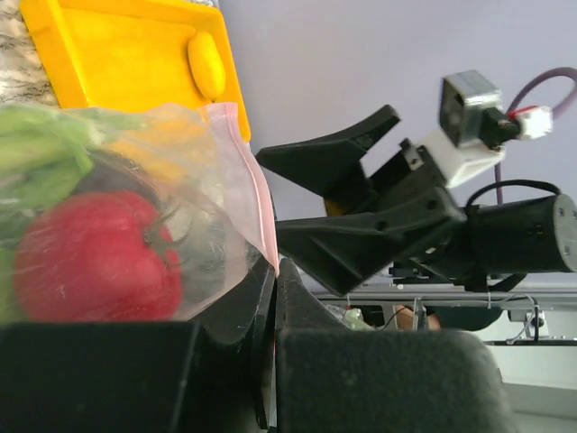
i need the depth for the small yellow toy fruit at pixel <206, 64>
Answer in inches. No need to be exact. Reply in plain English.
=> Approximately 25 inches.
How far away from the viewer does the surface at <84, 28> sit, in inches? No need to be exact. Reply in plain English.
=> It's roughly 18 inches from the lens.
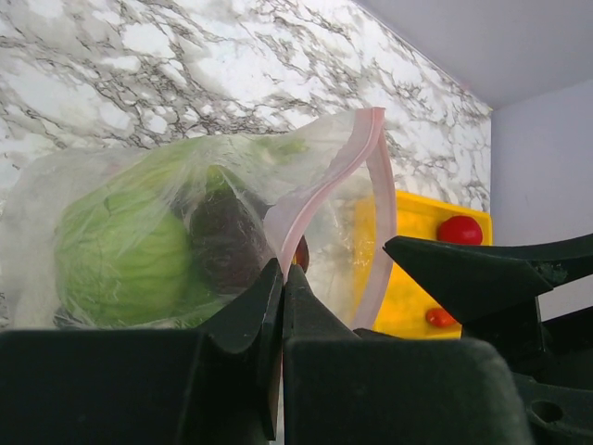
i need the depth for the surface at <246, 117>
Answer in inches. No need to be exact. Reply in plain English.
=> Approximately 19 inches.
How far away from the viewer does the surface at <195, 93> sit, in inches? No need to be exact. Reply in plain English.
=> It's roughly 18 inches from the lens.
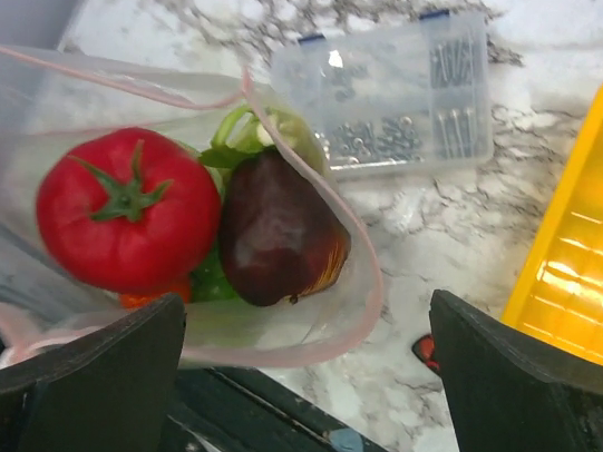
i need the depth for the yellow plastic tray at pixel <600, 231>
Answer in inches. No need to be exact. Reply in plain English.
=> Approximately 14 inches.
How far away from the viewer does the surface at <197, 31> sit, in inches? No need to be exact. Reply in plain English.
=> It's roughly 21 inches from the lens.
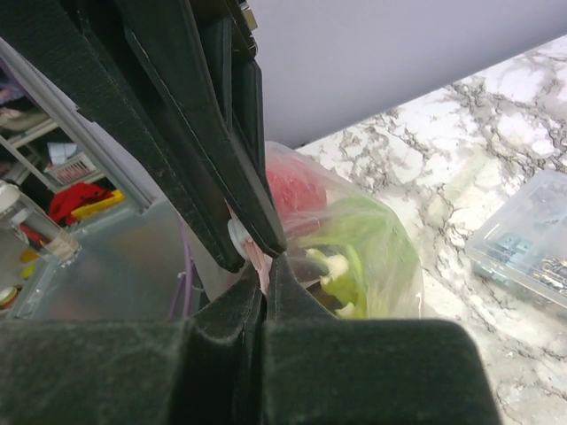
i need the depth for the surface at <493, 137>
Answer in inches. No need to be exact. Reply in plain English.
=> Approximately 20 inches.
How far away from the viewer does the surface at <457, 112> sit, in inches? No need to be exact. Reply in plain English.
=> It's roughly 23 inches from the lens.
